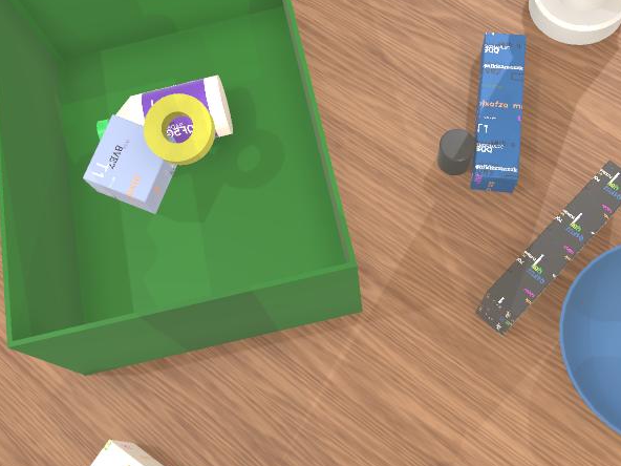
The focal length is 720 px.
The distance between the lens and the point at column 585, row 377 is 69.1 cm.
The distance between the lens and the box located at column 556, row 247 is 66.6 cm.
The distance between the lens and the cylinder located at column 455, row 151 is 75.8 cm.
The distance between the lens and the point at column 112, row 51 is 88.5 cm.
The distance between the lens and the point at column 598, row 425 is 69.7 cm.
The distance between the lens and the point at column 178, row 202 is 81.0 cm.
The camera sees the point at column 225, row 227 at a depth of 79.5 cm.
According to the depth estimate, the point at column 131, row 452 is 67.5 cm from the camera.
